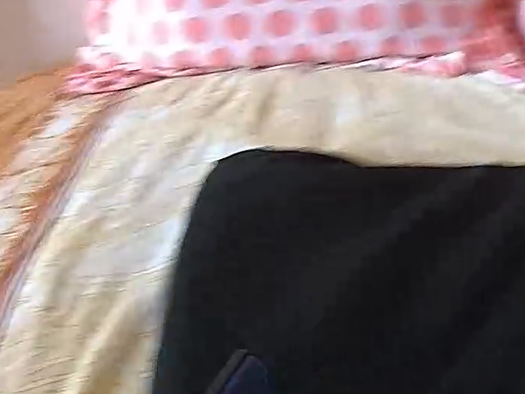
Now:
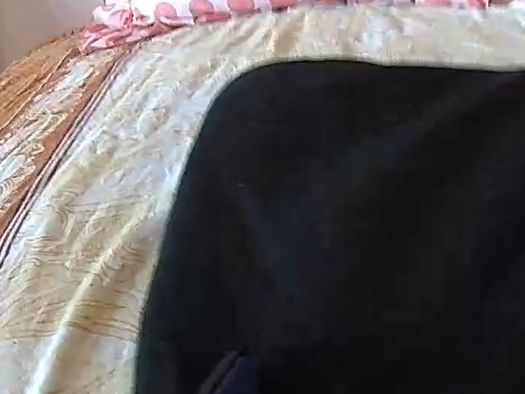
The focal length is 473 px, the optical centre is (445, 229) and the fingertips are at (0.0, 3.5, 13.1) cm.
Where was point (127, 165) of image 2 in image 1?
[119, 238]
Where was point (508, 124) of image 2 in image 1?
[467, 216]
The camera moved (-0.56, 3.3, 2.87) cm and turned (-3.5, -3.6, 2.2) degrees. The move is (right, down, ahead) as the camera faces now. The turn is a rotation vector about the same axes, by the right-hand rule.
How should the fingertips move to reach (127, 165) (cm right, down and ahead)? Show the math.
Same point in image 1: (119, 238)
Lens distortion: too large to triangulate
Depth ~ 21.2 cm
Right of the camera ~ -17.2 cm
Down from the camera ~ -3.5 cm
Offset = (right, down, depth) - fingertips = (-17.2, -3.5, 21.2) - (0.0, 3.5, 13.1) = (-17.2, -7.0, 8.1) cm
Between the fingers? no
